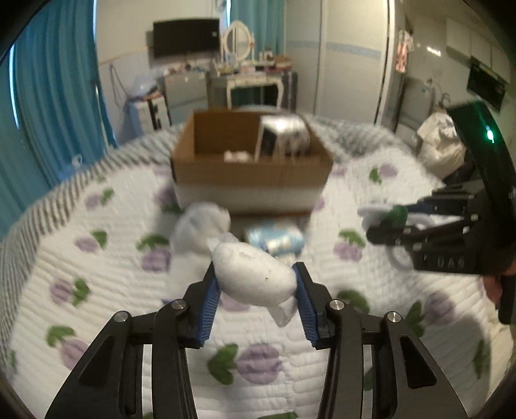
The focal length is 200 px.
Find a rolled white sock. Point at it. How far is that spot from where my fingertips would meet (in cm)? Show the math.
Where the fingertips would meet: pixel (255, 268), depth ≈ 13.1 cm
Rolled white sock: pixel (255, 277), depth ≈ 9.7 cm
Ahead = object depth - fingertip depth = 9.7 - 13.1 = -3.4 cm
Right of the fingertips ≈ 0.0 cm
Down from the fingertips ≈ -0.4 cm
Straight-line distance = √(ahead² + right² + down²) = √((-3.4)² + 0.0² + (-0.4)²) = 3.4 cm
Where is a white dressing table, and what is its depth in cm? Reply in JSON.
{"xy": [248, 81], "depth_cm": 169.3}
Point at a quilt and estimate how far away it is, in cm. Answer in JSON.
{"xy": [97, 290], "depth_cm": 18.9}
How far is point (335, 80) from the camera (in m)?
1.787
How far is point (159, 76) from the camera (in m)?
1.264
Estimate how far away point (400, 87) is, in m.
1.679
